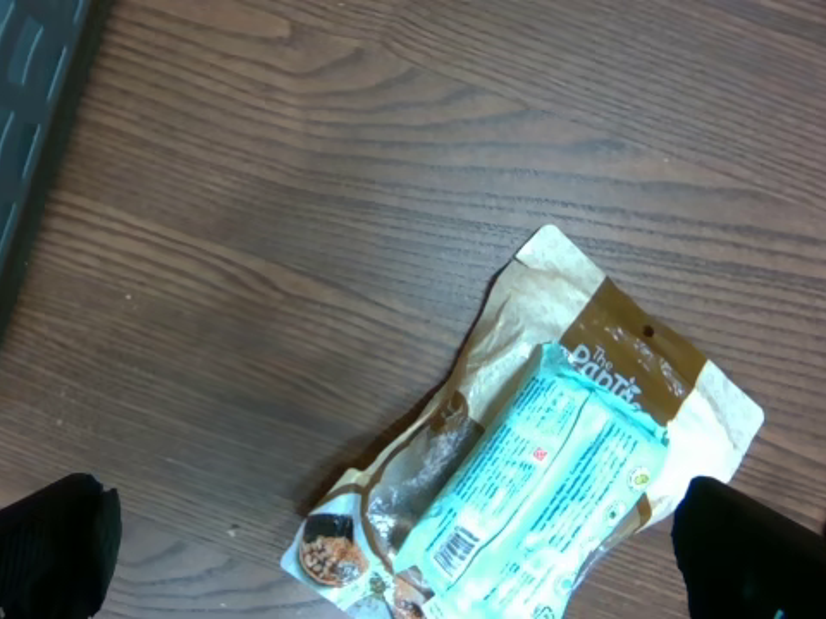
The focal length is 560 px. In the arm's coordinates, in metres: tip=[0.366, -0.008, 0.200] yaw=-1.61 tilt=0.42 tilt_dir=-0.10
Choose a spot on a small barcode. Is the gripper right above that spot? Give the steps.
Small barcode: at (456, 549)
Going straight down, the gripper lands at: (364, 359)
Offset right in the image ≈ 0.043 m
Offset up in the image ≈ -0.080 m
Image right, in the arm's axes = (cos(yaw), sin(yaw)) = (cos(-1.61), sin(-1.61)) = (-0.039, -0.999)
Image up, in the arm's axes = (-sin(yaw), cos(yaw)) = (0.999, -0.039)
Move = offset right × image right + offset up × image up = 0.043 × (-0.039, -0.999) + (-0.080) × (0.999, -0.039) = (-0.082, -0.040) m
Target = tip + move = (0.366, -0.008) + (-0.082, -0.040) = (0.284, -0.048) m
Distance to move = √((-0.082)² + (-0.040)²) = 0.091 m
Lined up (within 0.02 m)? 0.091 ≥ 0.02, so no
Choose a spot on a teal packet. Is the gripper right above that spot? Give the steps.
Teal packet: at (556, 473)
Going straight down, the gripper lands at: (364, 359)
Offset right in the image ≈ 0.087 m
Offset up in the image ≈ -0.045 m
Image right, in the arm's axes = (cos(yaw), sin(yaw)) = (cos(-1.61), sin(-1.61)) = (-0.039, -0.999)
Image up, in the arm's axes = (-sin(yaw), cos(yaw)) = (0.999, -0.039)
Move = offset right × image right + offset up × image up = 0.087 × (-0.039, -0.999) + (-0.045) × (0.999, -0.039) = (-0.048, -0.085) m
Target = tip + move = (0.366, -0.008) + (-0.048, -0.085) = (0.318, -0.093) m
Distance to move = √((-0.048)² + (-0.085)²) = 0.098 m
Lined up (within 0.02 m)? 0.098 ≥ 0.02, so no
